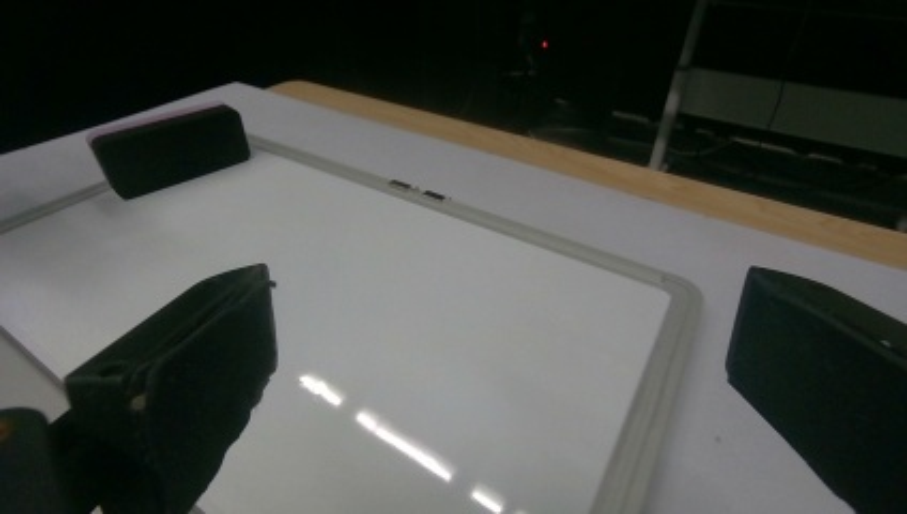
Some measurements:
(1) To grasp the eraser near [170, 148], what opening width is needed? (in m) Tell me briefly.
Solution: 0.051 m or so.
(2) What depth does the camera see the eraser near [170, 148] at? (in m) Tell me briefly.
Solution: 0.373 m.
